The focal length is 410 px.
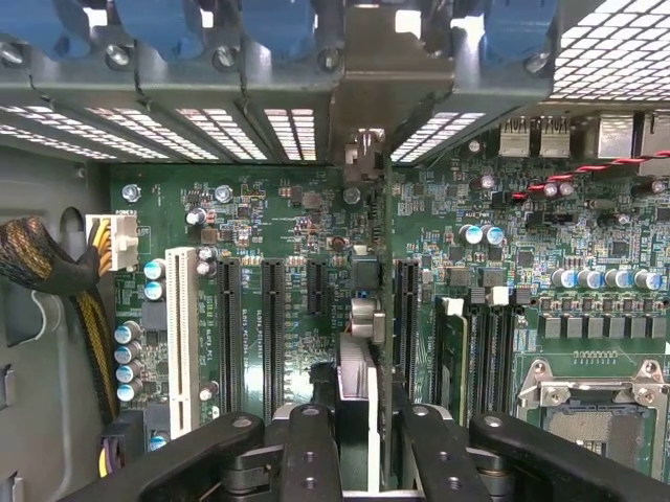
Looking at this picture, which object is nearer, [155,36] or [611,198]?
[155,36]

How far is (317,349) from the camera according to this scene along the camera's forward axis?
196mm

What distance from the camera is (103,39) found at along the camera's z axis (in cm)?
7.6

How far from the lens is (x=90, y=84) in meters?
0.080

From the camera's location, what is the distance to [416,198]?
192 millimetres

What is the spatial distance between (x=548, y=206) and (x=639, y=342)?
83 mm

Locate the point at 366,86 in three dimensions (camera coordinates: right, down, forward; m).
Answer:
(0.007, -0.034, 0.083)

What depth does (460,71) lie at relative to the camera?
8.1 cm

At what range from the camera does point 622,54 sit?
0.112 meters

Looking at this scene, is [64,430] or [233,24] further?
[64,430]

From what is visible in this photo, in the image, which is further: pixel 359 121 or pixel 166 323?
pixel 166 323

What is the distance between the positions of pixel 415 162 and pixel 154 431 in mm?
173

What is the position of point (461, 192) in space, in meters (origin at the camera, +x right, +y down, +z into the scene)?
(0.059, -0.030, 0.192)

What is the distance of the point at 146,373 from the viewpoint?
0.633ft

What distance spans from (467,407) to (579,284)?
0.260 feet

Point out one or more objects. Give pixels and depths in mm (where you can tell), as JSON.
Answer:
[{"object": "CPU socket", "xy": [592, 403], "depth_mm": 201}, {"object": "gpu", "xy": [364, 345]}, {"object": "motherboard", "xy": [303, 209], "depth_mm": 191}]

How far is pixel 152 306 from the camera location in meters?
0.187

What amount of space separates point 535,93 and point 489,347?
0.461 feet
